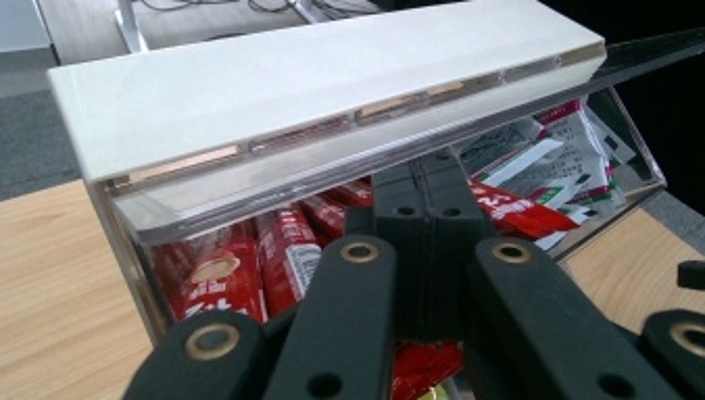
Find any red packets and give the pixel.
=> (x=251, y=273)
Any lid in view?
=> Yes
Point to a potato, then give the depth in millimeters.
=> I can't find the potato in this picture.
